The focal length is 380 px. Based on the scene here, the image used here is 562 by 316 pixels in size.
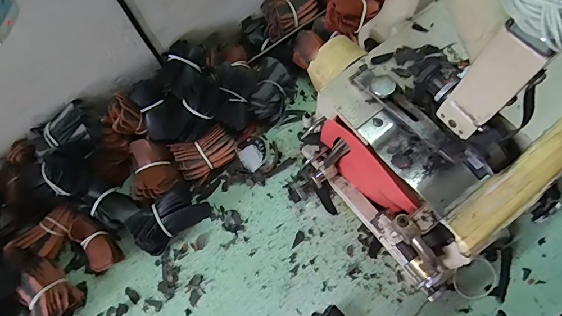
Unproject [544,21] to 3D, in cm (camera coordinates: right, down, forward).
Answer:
(14.1, -7.3, 20.2)

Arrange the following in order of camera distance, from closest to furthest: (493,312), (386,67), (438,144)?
(438,144)
(386,67)
(493,312)

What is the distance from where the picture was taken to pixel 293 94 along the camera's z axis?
0.560 m

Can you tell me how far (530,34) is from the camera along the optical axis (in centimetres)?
21.3

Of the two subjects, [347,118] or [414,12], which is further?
[414,12]

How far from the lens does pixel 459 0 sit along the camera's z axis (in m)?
0.288

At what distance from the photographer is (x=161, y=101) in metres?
0.488

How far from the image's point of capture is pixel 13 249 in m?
0.455

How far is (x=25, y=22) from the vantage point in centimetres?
44.4

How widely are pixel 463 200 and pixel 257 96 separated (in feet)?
0.926

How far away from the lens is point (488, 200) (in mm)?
345

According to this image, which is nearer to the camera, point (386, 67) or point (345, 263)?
point (386, 67)

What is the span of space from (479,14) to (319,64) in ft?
0.580

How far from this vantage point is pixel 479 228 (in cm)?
33.8

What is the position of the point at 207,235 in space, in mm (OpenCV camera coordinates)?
(-95, 100, 486)

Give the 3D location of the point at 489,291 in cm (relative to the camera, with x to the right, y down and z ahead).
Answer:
(24.8, 15.9, 45.0)

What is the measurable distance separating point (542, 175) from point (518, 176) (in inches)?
0.95

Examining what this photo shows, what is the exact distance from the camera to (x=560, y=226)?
476mm

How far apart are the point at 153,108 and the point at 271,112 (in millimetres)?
155

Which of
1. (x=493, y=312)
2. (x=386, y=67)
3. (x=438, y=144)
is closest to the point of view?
(x=438, y=144)

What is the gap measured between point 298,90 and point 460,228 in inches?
12.13

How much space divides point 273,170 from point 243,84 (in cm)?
12.2

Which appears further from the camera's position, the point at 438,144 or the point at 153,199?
the point at 153,199
